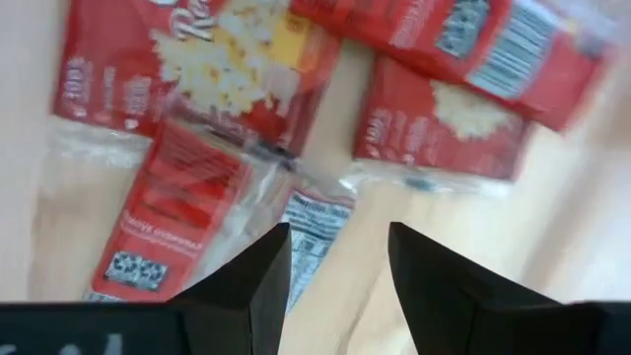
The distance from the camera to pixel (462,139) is 16.6 cm.
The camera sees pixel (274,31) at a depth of 13.2 cm.
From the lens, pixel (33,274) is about 15.1 cm away.
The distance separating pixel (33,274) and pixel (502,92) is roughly 24.1 cm.
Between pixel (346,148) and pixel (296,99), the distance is 3.9 cm.
